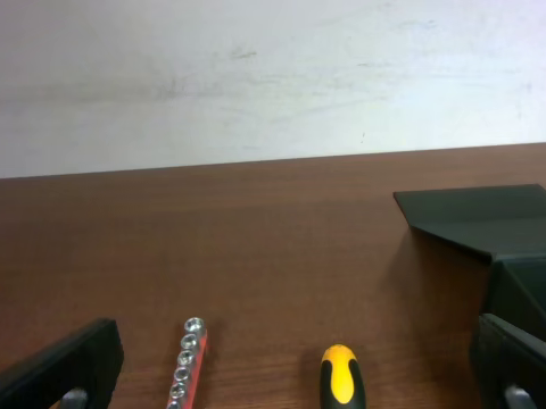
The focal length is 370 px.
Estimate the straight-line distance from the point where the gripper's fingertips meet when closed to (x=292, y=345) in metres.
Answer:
0.215

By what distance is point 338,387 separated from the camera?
0.743 ft

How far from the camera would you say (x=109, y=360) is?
92mm

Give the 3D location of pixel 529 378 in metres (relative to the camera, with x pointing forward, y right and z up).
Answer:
(0.069, 0.051, -0.035)

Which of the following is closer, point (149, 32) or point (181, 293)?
point (181, 293)

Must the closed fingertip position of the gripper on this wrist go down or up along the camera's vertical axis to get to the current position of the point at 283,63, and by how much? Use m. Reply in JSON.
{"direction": "up", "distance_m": 0.241}

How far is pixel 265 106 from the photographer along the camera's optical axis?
0.568 metres

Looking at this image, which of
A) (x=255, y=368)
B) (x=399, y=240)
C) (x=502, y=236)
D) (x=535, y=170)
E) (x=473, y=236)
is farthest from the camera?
(x=535, y=170)

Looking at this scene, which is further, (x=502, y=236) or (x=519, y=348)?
(x=502, y=236)

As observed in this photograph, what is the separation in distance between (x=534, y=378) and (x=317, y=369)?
0.226 metres

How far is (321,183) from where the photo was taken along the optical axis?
0.529 meters

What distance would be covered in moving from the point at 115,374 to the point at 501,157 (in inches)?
24.70

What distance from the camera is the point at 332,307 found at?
0.326 m

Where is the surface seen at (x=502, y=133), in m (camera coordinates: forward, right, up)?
(0.592, 0.385, 0.120)

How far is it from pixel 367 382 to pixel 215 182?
369 millimetres

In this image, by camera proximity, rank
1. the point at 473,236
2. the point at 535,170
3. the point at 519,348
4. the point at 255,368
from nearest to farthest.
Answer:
the point at 519,348 < the point at 255,368 < the point at 473,236 < the point at 535,170

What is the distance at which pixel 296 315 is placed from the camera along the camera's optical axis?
0.322 meters

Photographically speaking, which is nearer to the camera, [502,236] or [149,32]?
[502,236]

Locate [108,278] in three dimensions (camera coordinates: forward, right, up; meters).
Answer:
(0.385, -0.166, -0.076)

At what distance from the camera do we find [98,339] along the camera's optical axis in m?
0.088

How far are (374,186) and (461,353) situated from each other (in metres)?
0.276

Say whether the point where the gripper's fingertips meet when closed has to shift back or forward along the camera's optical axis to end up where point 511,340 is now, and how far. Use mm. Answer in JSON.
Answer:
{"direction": "back", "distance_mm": 20}

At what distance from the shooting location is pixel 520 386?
0.237 feet

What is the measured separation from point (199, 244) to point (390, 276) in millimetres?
211

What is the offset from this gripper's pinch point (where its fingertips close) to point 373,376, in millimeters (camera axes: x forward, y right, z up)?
(170, 68, -92)

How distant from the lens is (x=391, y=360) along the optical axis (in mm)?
274

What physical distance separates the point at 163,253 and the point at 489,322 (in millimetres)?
373
